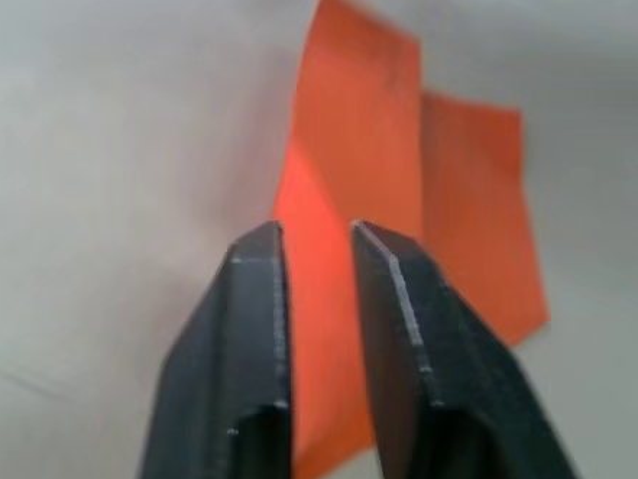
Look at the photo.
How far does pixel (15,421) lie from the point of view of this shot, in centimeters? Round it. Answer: 12 centimeters
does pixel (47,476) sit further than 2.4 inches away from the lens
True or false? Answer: true
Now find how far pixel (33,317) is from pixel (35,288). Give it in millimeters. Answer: 8 millimeters
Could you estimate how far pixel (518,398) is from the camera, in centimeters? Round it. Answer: 7 centimeters
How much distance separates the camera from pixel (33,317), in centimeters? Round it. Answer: 13 centimeters
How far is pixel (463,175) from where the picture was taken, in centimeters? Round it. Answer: 18 centimeters
